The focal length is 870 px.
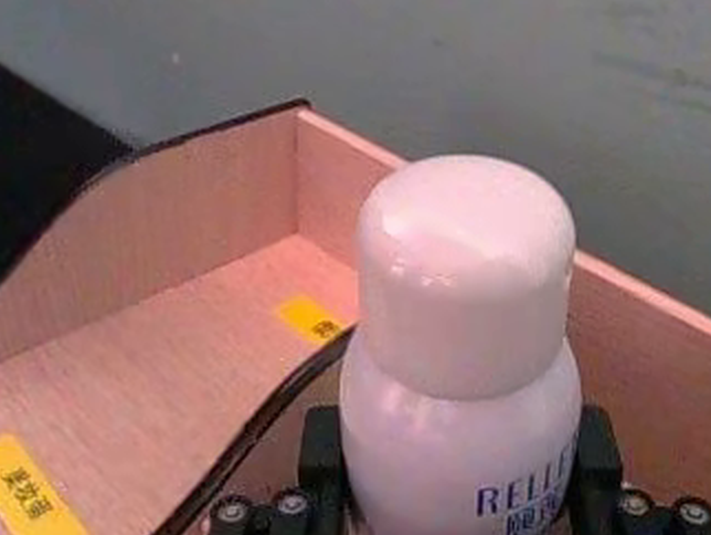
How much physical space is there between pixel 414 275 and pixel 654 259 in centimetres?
23.4

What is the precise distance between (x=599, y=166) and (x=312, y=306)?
122 mm

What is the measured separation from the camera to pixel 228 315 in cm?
30.7

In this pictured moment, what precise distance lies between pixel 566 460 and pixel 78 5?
532 millimetres

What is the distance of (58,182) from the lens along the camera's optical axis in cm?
54.8

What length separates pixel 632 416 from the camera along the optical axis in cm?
24.7

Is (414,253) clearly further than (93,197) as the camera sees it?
No

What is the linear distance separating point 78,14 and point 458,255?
1.762ft

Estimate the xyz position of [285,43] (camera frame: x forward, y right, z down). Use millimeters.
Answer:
(436, -35, -114)

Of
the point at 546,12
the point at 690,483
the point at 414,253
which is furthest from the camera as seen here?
the point at 546,12

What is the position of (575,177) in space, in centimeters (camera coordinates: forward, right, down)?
(34.0, 8.8, -3.6)

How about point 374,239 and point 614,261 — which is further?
point 614,261

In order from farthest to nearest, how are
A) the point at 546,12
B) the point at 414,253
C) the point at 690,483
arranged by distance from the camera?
the point at 546,12
the point at 690,483
the point at 414,253

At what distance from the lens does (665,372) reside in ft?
0.759

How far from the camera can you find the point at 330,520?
145mm

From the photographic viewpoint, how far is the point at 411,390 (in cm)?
13.3

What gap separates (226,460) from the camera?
211 mm

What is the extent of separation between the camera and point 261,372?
11.15 inches

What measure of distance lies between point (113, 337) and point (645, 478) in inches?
6.80

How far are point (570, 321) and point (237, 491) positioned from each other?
10.4cm

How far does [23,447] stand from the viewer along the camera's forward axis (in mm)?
256

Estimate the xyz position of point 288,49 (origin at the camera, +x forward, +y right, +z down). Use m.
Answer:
(0.438, -0.034, -0.111)

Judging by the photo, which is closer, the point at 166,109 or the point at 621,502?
the point at 621,502
